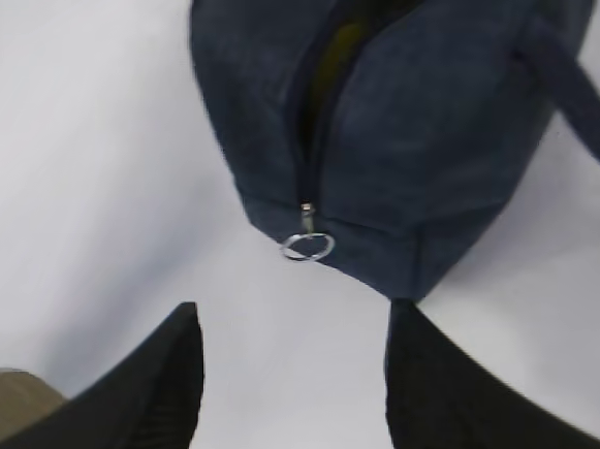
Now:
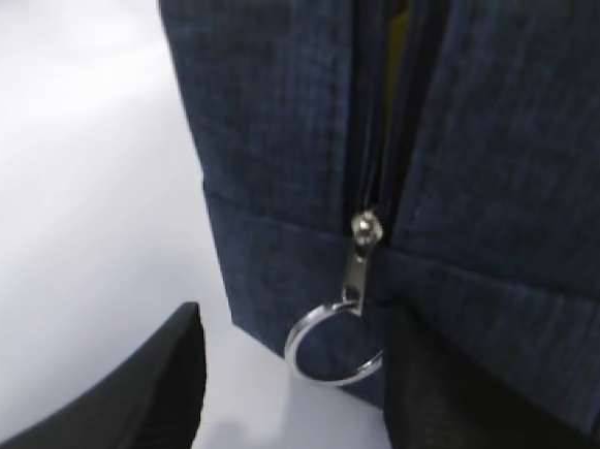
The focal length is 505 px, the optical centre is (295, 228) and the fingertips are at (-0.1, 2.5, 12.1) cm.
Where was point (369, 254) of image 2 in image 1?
[310, 217]
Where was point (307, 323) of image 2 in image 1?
[292, 237]
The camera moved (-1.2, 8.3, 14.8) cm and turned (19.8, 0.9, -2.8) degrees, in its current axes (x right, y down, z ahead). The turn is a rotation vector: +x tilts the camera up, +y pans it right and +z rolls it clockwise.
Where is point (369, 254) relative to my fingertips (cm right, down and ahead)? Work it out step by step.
In image 1: (310, 217)
Lens distortion: small
Without the rotation = (310, 217) rotated by (-19.8, -0.9, 2.8) degrees = (299, 398)
Shift in y = 398 - 254 = 144 px
Pixels from centre = 398 - 228 = 170 px
Depth = (focal length * move down - pixels from centre * move ahead) / shift = (505 * 8.3 - 170 * 14.8) / 144 = (4191.5 - 2516) / 144 = 1675.5 / 144 = 11.6 cm
Right of the camera = (x - centre x) * depth / focal length = (369 - 295) * 11.6 / 505 = 1.7 cm
Down from the camera = (y - centre y) * depth / focal length = (254 - 228) * 11.6 / 505 = 0.6 cm
Offset = (right, down, depth) - fingertips = (1.7, 0.6, 11.6) - (-0.1, 2.5, 12.1) = (1.8, -1.9, -0.5) cm
Between the fingers? no
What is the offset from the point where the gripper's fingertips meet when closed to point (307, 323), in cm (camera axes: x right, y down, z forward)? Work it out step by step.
In image 1: (292, 237)
Lens distortion: small
Without the rotation = (292, 237) rotated by (-19.8, -0.9, 2.8) degrees = (279, 420)
Shift in y = 420 - 323 = 97 px
Pixels from centre = 420 - 228 = 192 px
Depth = (focal length * move down - pixels from centre * move ahead) / shift = (505 * 8.3 - 192 * 14.8) / 97 = (4191.5 - 2841.6) / 97 = 1349.9 / 97 = 13.9 cm
Right of the camera = (x - centre x) * depth / focal length = (307 - 295) * 13.9 / 505 = 0.3 cm
Down from the camera = (y - centre y) * depth / focal length = (323 - 228) * 13.9 / 505 = 2.6 cm
Offset = (right, down, depth) - fingertips = (0.3, 2.6, 13.9) - (-0.1, 2.5, 12.1) = (0.4, 0.1, 1.8) cm
Between the fingers? no
